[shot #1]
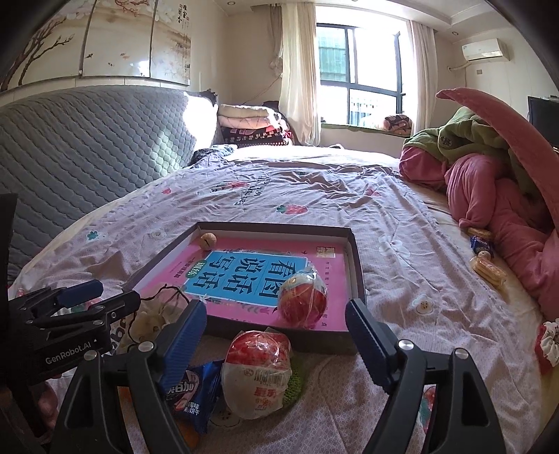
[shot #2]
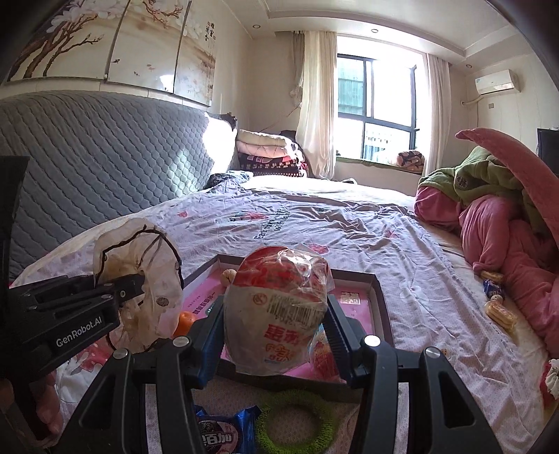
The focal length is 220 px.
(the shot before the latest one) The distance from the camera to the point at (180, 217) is 18.5 inches.
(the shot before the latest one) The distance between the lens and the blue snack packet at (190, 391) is 5.1 inches.
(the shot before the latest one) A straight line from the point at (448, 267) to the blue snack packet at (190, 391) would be 15.7 inches long.
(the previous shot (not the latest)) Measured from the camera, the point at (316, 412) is 5.4 inches away.
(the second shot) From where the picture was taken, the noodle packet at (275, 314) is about 3.4 inches away.
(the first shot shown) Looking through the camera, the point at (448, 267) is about 11.0 inches away.
